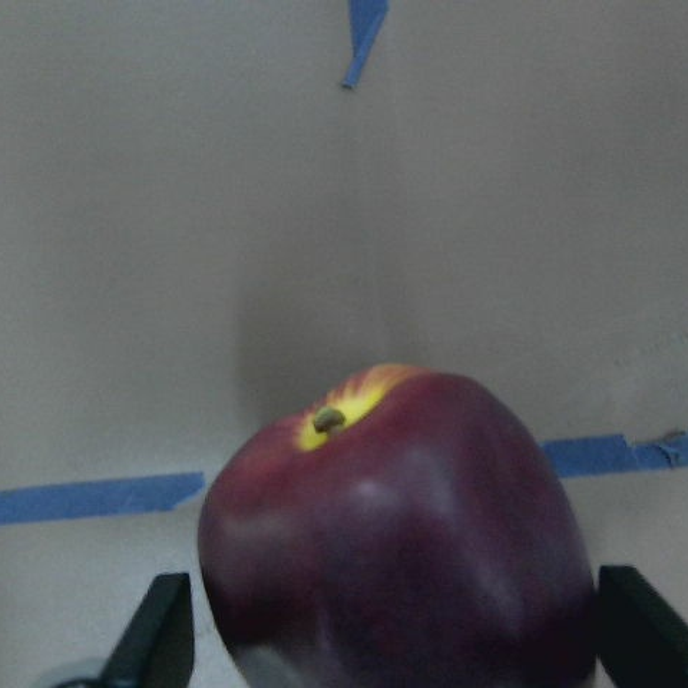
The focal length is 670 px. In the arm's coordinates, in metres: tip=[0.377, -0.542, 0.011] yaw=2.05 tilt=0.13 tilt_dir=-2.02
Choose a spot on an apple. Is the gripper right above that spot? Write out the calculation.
Apple: at (396, 531)
Spot straight below the gripper: (390, 585)
Offset right in the picture ≈ 0.003 m
Offset up in the picture ≈ 0.023 m
Picture right, in the arm's axes = (cos(yaw), sin(yaw)) = (cos(2.05), sin(2.05)) = (-0.461, 0.887)
Picture up, in the arm's axes = (-sin(yaw), cos(yaw)) = (-0.887, -0.461)
Move = offset right × picture right + offset up × picture up = 0.003 × (-0.461, 0.887) + 0.023 × (-0.887, -0.461) = (-0.022, -0.008) m
New position = tip + move = (0.377, -0.542) + (-0.022, -0.008) = (0.355, -0.550) m
Length of the move = √((-0.022)² + (-0.008)²) = 0.023 m
Lined up (within 0.02 m)? 0.023 ≥ 0.02, so no
